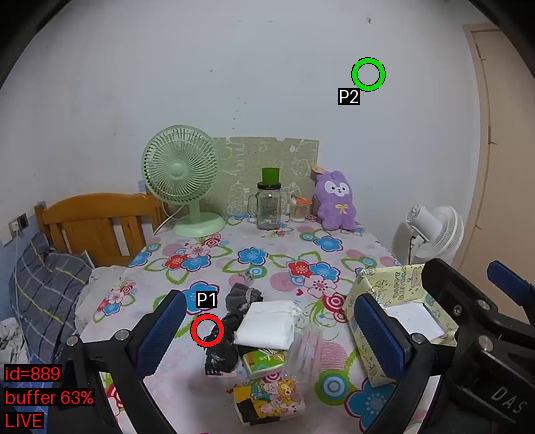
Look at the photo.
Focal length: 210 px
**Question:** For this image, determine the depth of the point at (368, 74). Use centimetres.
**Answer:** That's 55.3 centimetres.

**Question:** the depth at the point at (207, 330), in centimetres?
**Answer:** I'd say 29.4 centimetres.

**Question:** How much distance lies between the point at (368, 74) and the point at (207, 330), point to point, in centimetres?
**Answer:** Roughly 95.2 centimetres in a straight line.

